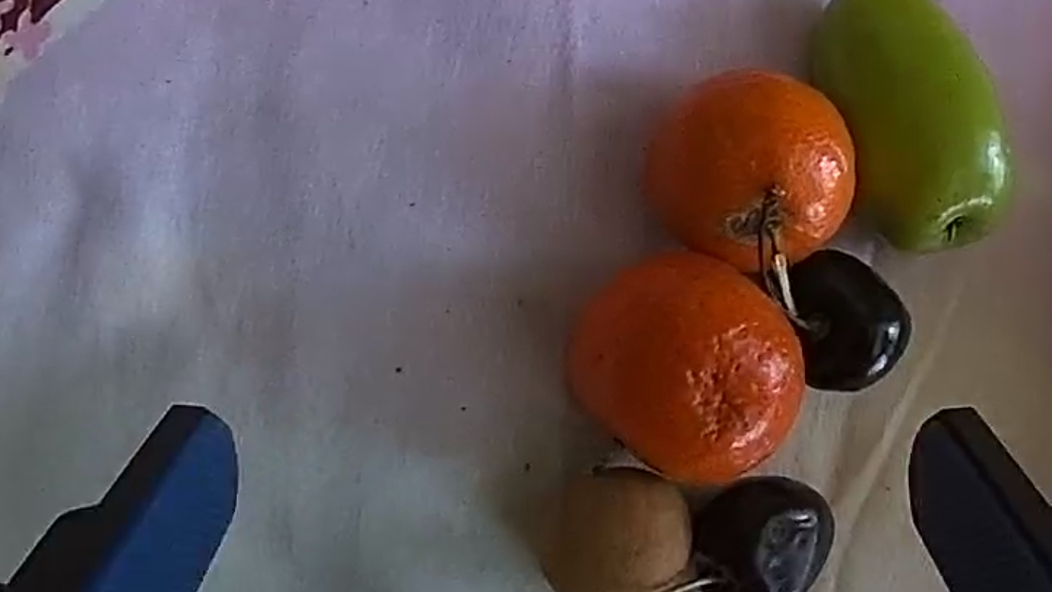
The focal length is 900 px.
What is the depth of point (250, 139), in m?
0.16
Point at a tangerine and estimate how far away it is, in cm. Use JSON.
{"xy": [688, 364], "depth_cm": 13.5}
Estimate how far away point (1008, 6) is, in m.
0.20
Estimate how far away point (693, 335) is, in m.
0.14
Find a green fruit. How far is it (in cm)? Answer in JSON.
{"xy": [916, 100], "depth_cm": 15.9}
